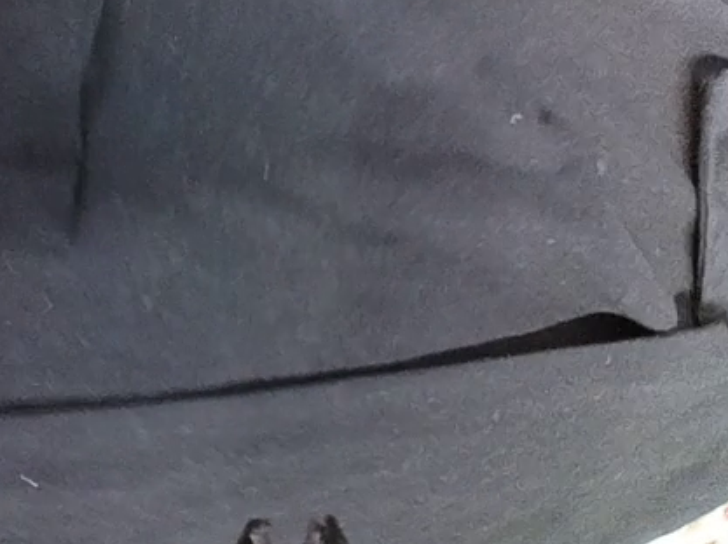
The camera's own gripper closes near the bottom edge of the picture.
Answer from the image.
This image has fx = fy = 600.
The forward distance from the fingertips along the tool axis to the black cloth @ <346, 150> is 12 cm.
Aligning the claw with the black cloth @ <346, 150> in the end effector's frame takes 2 cm right and 3 cm up.
